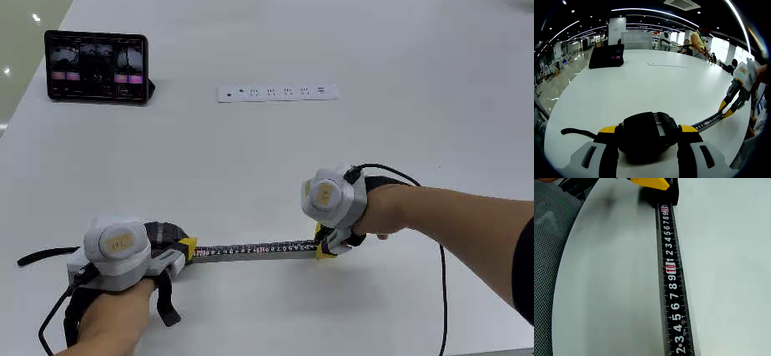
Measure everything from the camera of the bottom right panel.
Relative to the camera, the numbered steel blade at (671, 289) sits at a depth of 127mm.
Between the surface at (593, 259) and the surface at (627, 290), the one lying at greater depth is the surface at (593, 259).
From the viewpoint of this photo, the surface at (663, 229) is 168mm away.
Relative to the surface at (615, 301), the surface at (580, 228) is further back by 90mm.
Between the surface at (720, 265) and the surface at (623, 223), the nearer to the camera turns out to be the surface at (720, 265).
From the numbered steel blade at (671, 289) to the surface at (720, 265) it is 65mm.
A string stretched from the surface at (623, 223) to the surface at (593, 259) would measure 69mm.
